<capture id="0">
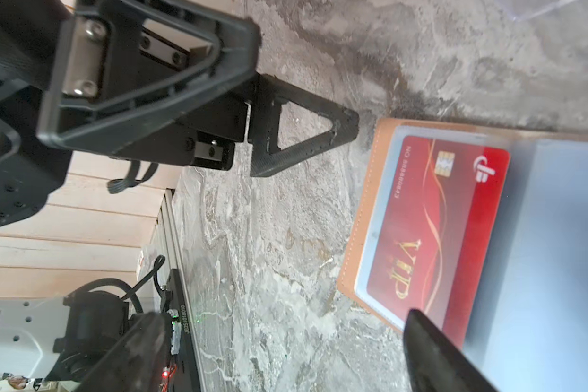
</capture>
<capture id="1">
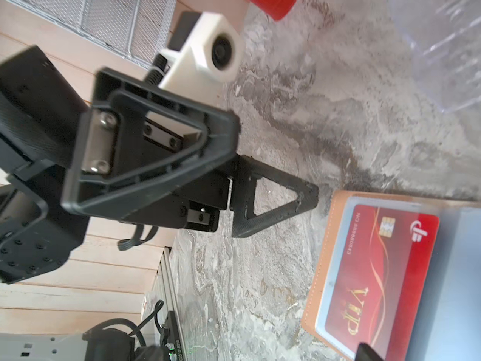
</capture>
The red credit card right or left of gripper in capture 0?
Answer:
Right
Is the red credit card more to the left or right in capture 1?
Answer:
Right
